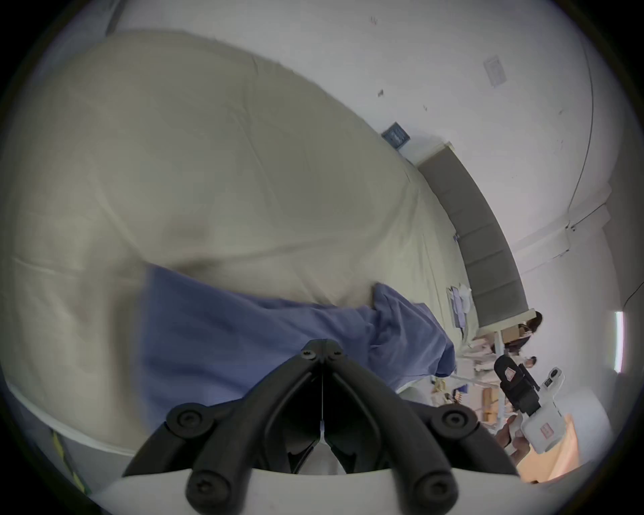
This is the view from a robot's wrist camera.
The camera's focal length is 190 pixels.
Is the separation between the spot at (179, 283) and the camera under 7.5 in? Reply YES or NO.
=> YES.
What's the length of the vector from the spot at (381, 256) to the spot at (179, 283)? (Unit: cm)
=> Straight line: 32.1 cm.
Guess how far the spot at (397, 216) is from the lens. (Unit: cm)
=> Roughly 48.7 cm.
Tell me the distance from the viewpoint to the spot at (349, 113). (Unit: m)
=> Depth: 0.701 m.
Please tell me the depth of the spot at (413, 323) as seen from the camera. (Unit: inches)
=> The camera is 9.4 in from the spot at (413, 323).
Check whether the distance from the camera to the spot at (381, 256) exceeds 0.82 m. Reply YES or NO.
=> NO.
